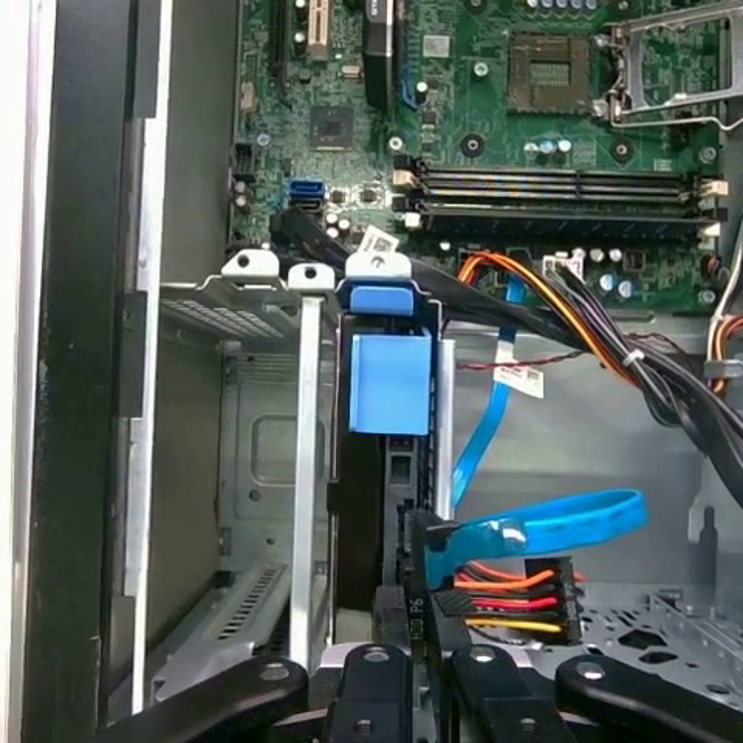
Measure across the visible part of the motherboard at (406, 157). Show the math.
True size: about 24.1 cm
Edge pixels: (234, 157), (719, 157)
Size in pixels = 719 - 234 = 485 px
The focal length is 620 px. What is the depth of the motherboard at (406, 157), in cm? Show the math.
Depth = focal length * true size / size in pixels = 620 * 24.1 / 485 = 30.8 cm
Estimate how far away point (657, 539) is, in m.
0.316
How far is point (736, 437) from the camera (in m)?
0.218
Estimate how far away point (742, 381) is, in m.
0.269
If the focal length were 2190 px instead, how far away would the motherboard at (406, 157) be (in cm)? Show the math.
Depth = focal length * true size / size in pixels = 2190 * 24.1 / 485 = 108.8 cm
